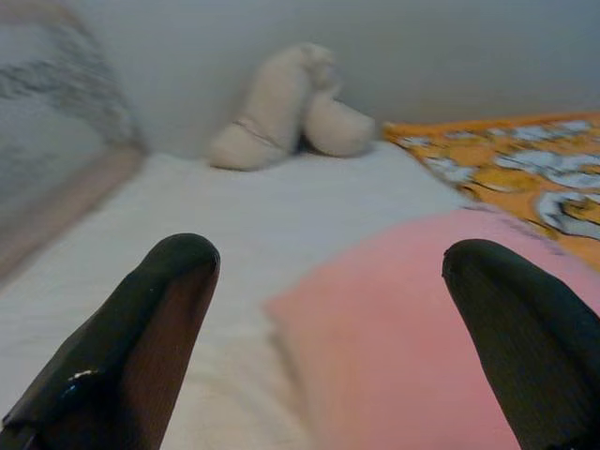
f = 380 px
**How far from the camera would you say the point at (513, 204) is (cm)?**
roughly 70.1 cm

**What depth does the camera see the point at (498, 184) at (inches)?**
roughly 31.3 in

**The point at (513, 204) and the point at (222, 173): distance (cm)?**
roughly 67.9 cm

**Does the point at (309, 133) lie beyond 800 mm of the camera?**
yep

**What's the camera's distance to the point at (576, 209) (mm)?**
roughly 660 mm

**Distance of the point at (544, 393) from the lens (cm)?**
roughly 6.8 cm

